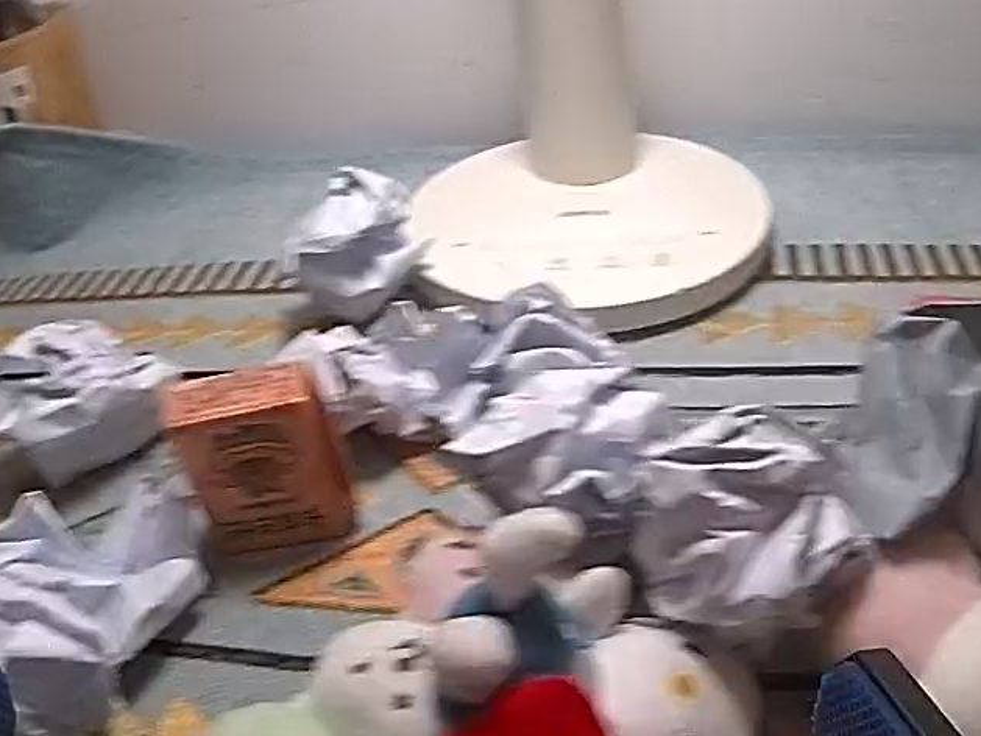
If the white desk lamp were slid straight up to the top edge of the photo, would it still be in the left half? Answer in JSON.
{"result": "no"}
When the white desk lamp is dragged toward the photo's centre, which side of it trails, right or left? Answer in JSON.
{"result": "right"}
